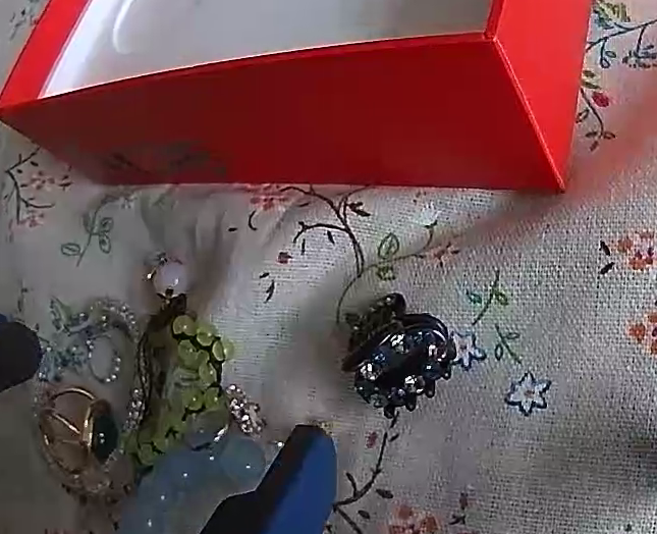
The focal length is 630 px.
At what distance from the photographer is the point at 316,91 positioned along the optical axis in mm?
124

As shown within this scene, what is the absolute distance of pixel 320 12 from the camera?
0.487ft

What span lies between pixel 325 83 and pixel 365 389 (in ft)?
0.21

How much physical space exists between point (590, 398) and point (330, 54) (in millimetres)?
88

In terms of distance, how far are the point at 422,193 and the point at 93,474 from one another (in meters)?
0.14

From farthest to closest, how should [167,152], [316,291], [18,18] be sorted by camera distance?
[18,18] > [167,152] > [316,291]

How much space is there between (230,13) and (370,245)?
0.262 ft

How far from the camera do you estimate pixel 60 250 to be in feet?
0.76

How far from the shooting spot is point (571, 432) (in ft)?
0.40

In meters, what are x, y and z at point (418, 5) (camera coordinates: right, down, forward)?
(0.017, -0.058, 0.130)

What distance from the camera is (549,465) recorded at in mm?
123

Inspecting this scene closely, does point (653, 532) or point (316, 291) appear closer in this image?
point (653, 532)

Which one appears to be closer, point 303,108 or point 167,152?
point 303,108

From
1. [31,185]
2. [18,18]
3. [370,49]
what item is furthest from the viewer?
[18,18]

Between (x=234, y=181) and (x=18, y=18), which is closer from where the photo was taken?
(x=234, y=181)

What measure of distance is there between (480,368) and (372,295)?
0.03 metres

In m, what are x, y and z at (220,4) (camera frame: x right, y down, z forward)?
(-0.036, -0.078, 0.178)

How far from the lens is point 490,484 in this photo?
0.416 feet

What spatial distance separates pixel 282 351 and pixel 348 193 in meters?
0.04

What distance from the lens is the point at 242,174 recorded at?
18.2 centimetres

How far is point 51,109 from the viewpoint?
173 mm

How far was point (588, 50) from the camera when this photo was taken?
15.3 centimetres

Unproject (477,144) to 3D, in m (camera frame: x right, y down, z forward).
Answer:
(0.031, -0.026, 0.128)
